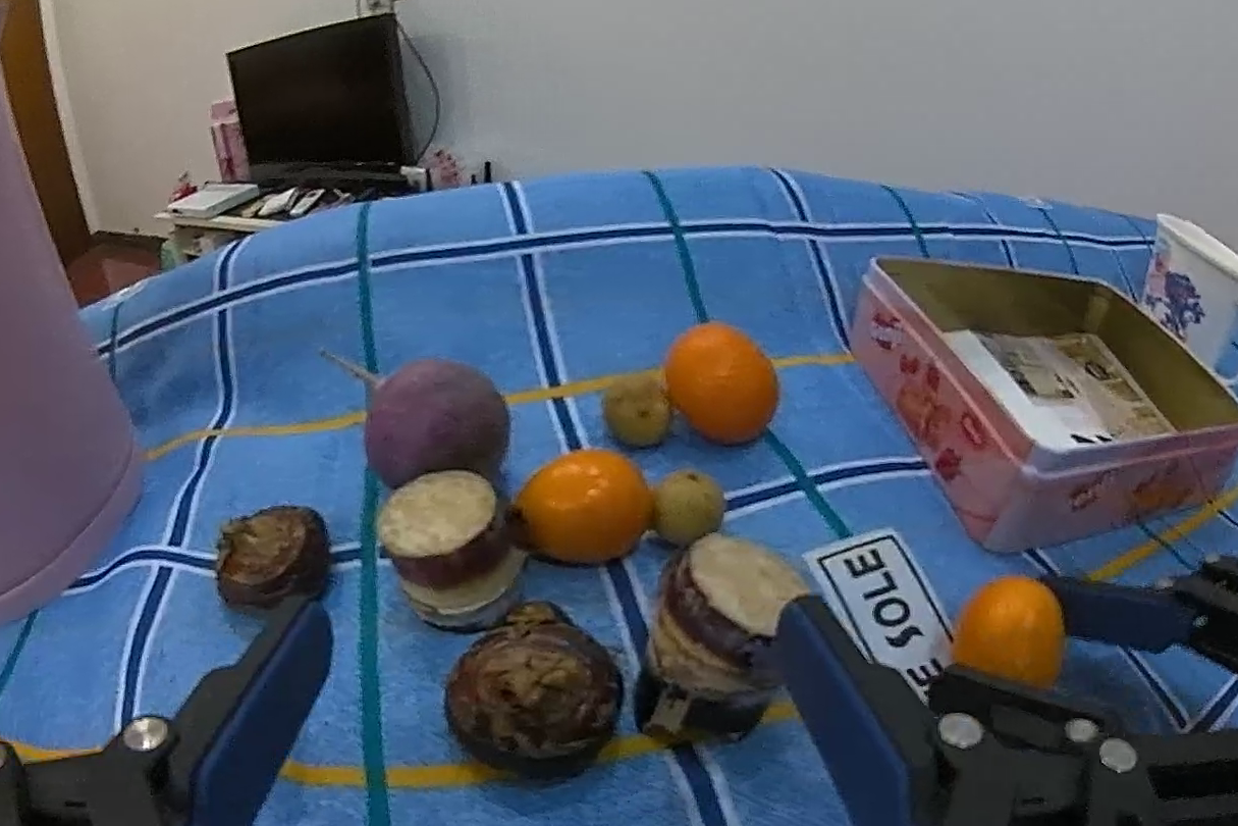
**Question:** Suppose the lilac jug and the small orange seen at (719, 375) swapped spots. In the image, which side of the small orange seen at (719, 375) would the lilac jug then be on: right or left?
**Answer:** right

**Question:** Using pixel coordinates with the origin at the top-left corner, does the lilac jug have a smaller x value than the small orange seen at (719, 375)?
**Answer:** yes

